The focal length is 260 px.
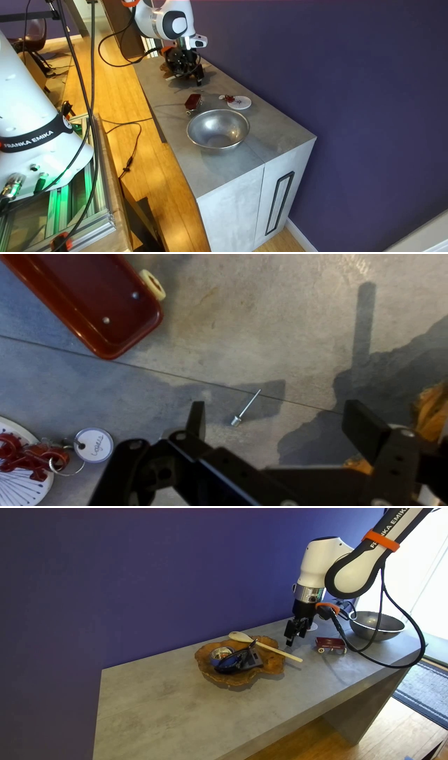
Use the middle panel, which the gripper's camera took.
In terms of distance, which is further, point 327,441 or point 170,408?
point 327,441

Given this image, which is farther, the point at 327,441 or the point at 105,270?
the point at 327,441

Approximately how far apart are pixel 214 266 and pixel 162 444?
12.2 centimetres

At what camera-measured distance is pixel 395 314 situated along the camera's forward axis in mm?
191

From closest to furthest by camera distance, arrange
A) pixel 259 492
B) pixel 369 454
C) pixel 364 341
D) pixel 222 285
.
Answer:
pixel 259 492, pixel 369 454, pixel 222 285, pixel 364 341

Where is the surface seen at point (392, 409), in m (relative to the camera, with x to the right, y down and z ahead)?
(0.145, 0.025, 0.224)

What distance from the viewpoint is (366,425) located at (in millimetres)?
133

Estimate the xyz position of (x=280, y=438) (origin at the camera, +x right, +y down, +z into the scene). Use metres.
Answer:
(0.050, 0.052, 0.231)

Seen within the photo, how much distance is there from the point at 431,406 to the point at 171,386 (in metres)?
0.175

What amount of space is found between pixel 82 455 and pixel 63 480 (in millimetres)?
43

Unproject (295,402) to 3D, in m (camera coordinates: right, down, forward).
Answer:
(0.059, 0.018, 0.217)

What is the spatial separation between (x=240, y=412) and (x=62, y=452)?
0.493 ft

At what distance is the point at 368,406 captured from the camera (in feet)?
0.727

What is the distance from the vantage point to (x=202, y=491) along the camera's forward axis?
0.097 meters

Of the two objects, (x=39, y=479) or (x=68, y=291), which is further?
(x=39, y=479)

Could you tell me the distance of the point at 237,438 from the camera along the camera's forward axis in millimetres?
229

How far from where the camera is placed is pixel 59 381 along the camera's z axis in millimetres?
200

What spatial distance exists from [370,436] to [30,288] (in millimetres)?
191

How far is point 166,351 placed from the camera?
0.639 ft

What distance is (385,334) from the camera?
0.646 ft

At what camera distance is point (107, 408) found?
21.0 centimetres

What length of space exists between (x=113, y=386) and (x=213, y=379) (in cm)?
7.9

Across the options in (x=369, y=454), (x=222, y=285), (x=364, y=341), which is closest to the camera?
(x=369, y=454)
